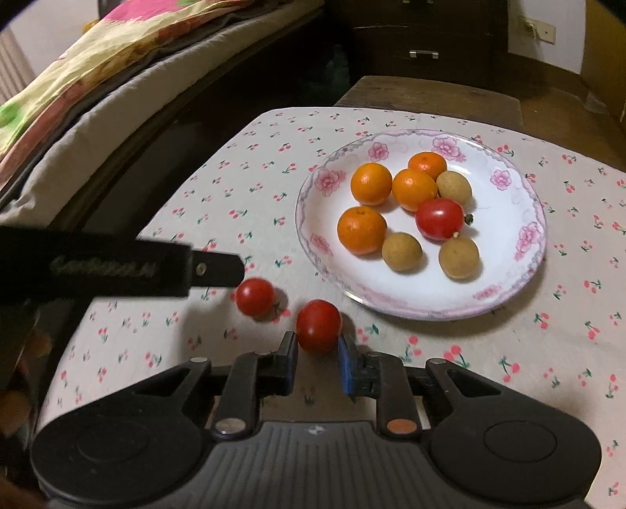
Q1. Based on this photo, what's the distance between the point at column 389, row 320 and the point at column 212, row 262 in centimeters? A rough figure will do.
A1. About 12 cm

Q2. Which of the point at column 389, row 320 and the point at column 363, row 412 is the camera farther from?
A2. The point at column 389, row 320

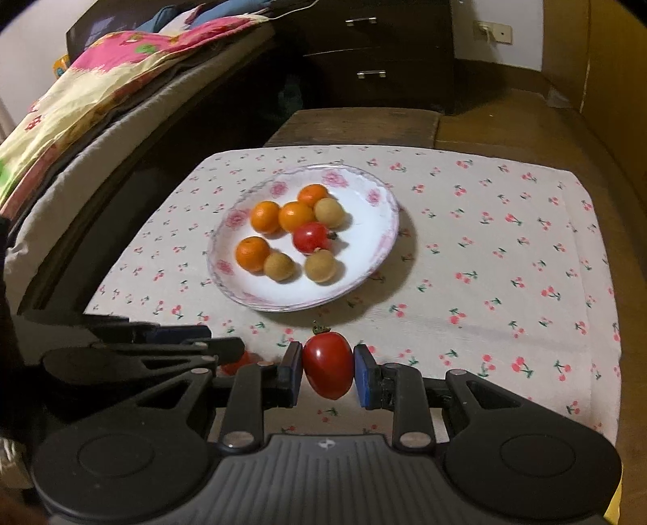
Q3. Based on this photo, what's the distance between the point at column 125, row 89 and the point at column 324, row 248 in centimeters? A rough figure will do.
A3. About 50 cm

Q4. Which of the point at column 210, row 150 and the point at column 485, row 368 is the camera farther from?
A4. The point at column 210, row 150

